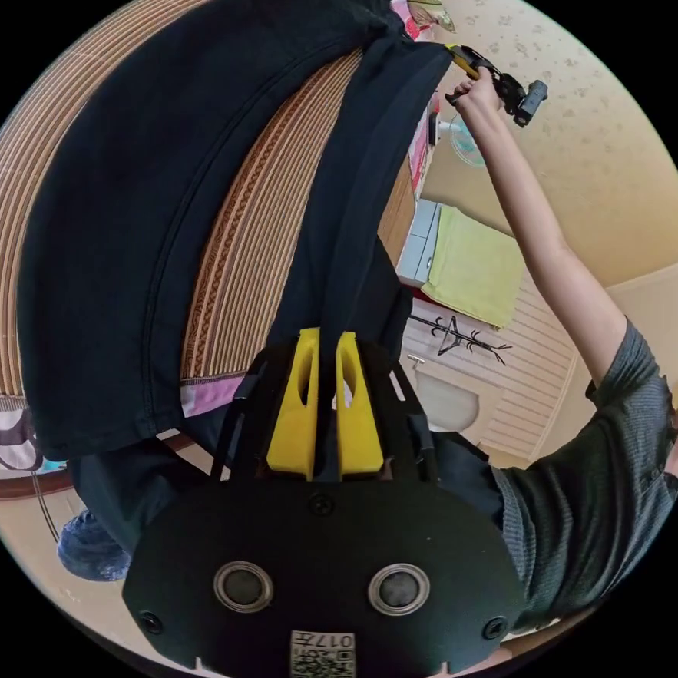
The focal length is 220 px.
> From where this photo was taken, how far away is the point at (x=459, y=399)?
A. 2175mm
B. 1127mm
A. 2175mm
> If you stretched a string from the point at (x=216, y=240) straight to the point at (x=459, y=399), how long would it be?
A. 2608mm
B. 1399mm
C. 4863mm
A. 2608mm
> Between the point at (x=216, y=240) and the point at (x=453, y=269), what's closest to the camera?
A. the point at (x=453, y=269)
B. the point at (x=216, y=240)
B. the point at (x=216, y=240)
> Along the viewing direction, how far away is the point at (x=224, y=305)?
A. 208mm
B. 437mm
A. 208mm
